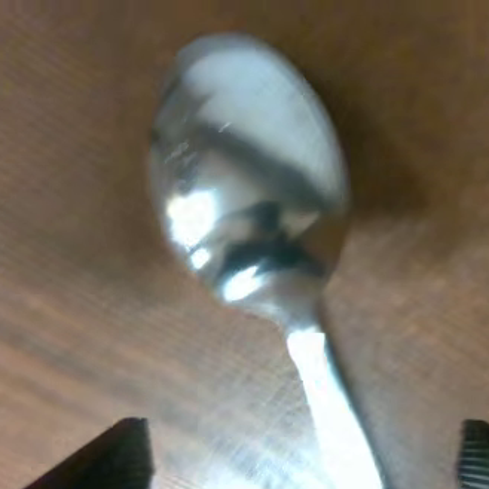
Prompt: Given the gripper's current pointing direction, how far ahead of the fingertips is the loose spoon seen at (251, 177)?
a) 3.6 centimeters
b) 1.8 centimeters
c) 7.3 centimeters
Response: a

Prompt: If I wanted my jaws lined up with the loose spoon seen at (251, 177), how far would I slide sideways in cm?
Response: 1.1 centimeters left

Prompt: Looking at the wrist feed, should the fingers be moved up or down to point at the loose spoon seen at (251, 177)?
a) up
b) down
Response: a

